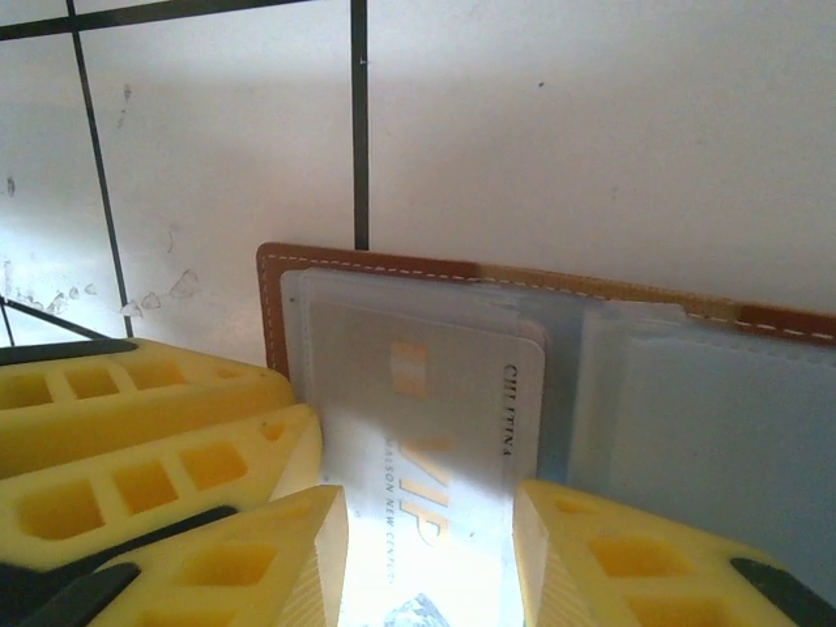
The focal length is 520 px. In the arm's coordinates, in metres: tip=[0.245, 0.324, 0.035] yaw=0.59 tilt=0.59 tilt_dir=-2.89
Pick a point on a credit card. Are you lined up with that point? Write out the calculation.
Credit card: pixel (431, 392)
Where the gripper would land: (452, 485)
Gap right in the image ≈ -0.002 m
Gap up in the image ≈ 0.020 m
Image right, in the arm's axes = (cos(yaw), sin(yaw)) = (cos(0.59), sin(0.59)) = (0.831, 0.556)
Image up, in the arm's axes = (-sin(yaw), cos(yaw)) = (-0.556, 0.831)
Move = gap right × image right + gap up × image up = -0.002 × (0.831, 0.556) + 0.020 × (-0.556, 0.831) = (-0.013, 0.016) m
Target = tip + move = (0.245, 0.324) + (-0.013, 0.016) = (0.232, 0.340) m
Distance to move = √((-0.013)² + 0.016²) = 0.021 m
Lined up (within 0.02 m)? 0.021 ≥ 0.02, so no
